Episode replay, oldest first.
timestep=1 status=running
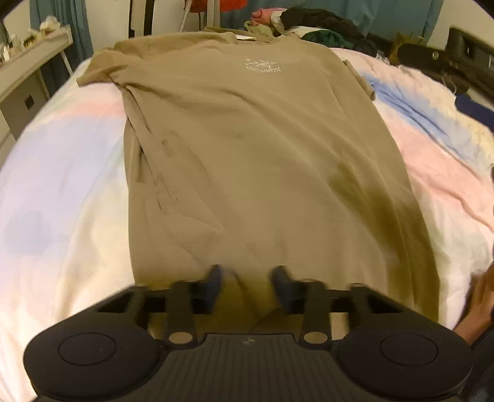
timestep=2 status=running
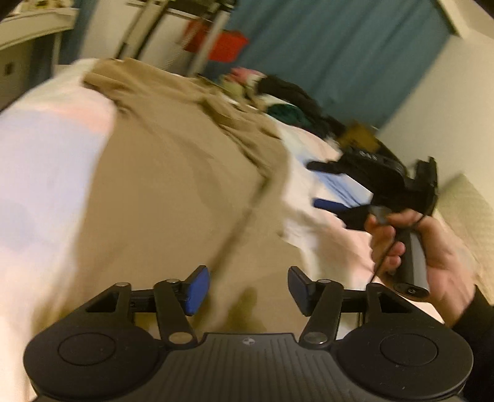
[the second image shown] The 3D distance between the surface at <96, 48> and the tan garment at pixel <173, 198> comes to 178 cm.
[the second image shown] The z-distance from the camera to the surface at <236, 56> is 134 cm.
